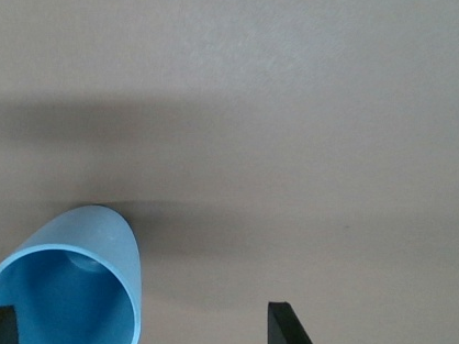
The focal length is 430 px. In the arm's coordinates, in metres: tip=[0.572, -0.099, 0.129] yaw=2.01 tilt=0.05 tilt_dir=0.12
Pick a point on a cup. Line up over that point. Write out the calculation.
Cup: at (71, 281)
Going straight down, the gripper lands at: (156, 211)
Gap right in the image ≈ -0.057 m
Gap up in the image ≈ -0.044 m
Image right, in the arm's axes = (cos(yaw), sin(yaw)) = (cos(2.01), sin(2.01)) = (-0.425, 0.905)
Image up, in the arm's axes = (-sin(yaw), cos(yaw)) = (-0.905, -0.425)
Move = gap right × image right + gap up × image up = -0.057 × (-0.425, 0.905) + (-0.044) × (-0.905, -0.425) = (0.064, -0.033) m
Target = tip + move = (0.572, -0.099) + (0.064, -0.033) = (0.636, -0.132) m
Distance to move = √(0.064² + (-0.033)²) = 0.072 m
Lined up before the move (within 0.02 m)? 0.072 ≥ 0.02, so no
